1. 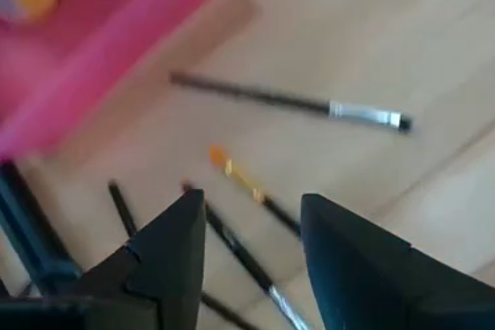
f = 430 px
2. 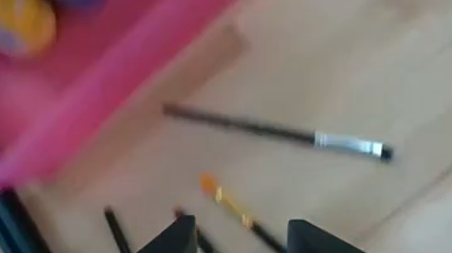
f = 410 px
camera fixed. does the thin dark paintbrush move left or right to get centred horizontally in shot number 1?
left

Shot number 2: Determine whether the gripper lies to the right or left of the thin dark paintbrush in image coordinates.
left

